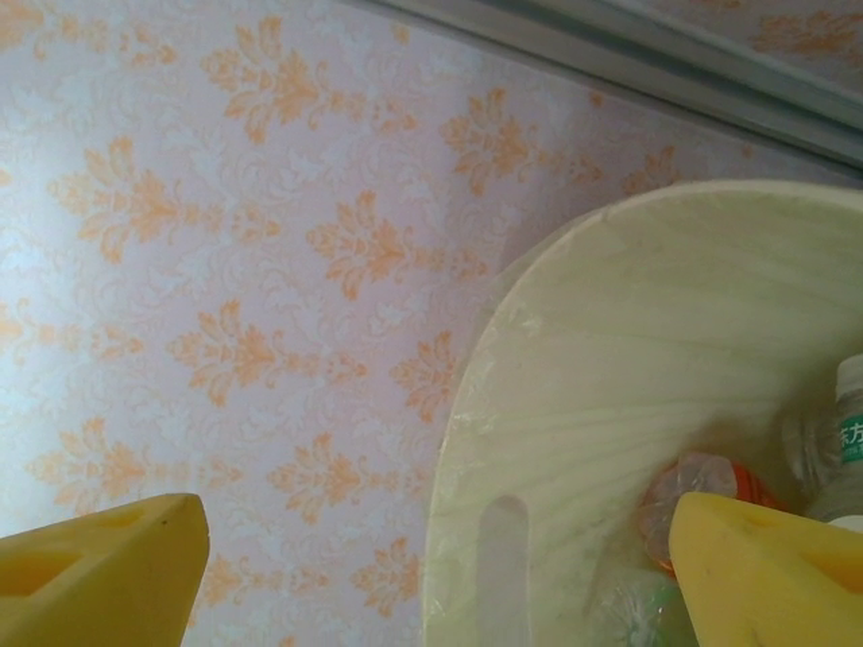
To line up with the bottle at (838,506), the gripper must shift right.
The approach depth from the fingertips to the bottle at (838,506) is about 90 mm.
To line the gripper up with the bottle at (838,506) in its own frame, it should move 163 mm to the right and 89 mm down.
